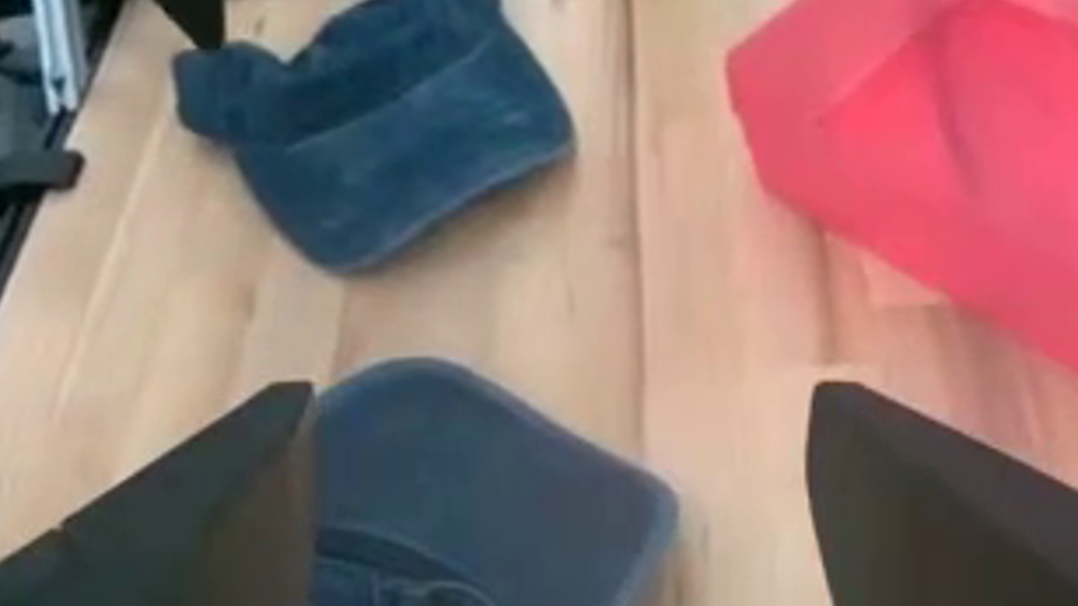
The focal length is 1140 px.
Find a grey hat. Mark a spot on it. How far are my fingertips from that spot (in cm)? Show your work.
Where the fingertips would meet: at (573, 435), depth ≈ 10.9 cm
Grey hat: at (383, 127), depth ≈ 54.8 cm
Forward = object depth - fingertip depth = 54.8 - 10.9 = 43.9 cm
Right of the fingertips ≈ -4.9 cm
Down from the fingertips ≈ -7.3 cm
Distance = √(forward² + right² + down²) = √(43.9² + (-4.9)² + (-7.3)²) = 44.8 cm
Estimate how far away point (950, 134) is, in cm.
51.2
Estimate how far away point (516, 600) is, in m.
0.41
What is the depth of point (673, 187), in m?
0.53
